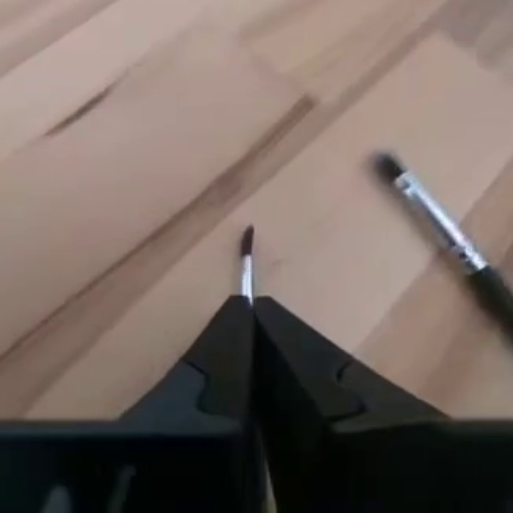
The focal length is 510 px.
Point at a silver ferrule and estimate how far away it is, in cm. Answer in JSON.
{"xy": [455, 243], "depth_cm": 13.1}
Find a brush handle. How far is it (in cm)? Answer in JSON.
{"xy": [504, 307], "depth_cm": 12.7}
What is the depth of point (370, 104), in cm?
14.6
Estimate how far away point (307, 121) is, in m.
0.141
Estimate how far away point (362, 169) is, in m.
0.138
